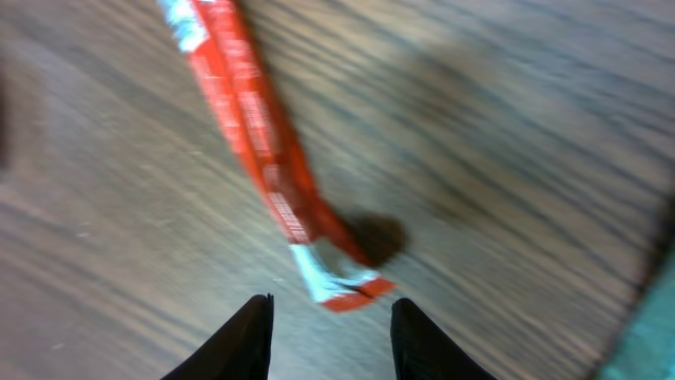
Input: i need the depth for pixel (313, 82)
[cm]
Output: 12.6
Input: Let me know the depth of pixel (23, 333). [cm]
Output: 21.1
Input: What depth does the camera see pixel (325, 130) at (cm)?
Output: 12.9
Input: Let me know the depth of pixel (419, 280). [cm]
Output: 13.2
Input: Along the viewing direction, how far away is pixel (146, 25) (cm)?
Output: 14.0
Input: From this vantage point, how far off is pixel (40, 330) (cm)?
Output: 20.6
